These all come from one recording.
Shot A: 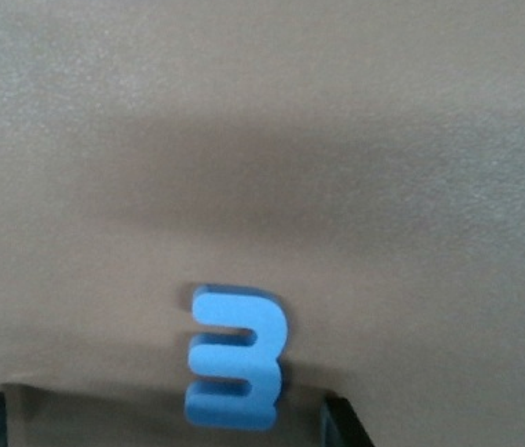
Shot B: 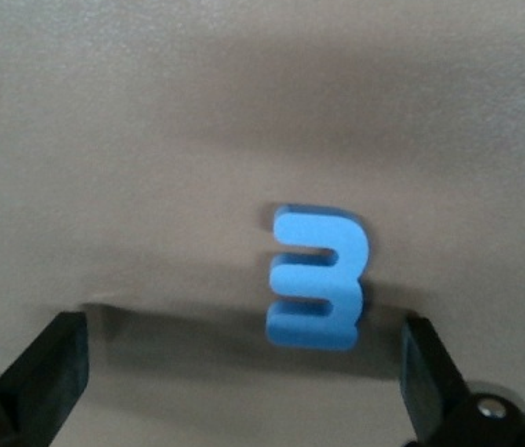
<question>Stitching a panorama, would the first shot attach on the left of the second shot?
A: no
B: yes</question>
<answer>A: no</answer>
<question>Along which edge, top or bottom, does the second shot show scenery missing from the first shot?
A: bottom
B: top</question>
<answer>A: bottom</answer>
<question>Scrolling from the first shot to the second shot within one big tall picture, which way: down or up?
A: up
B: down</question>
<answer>B: down</answer>
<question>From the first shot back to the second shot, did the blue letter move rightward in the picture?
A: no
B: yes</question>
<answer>B: yes</answer>
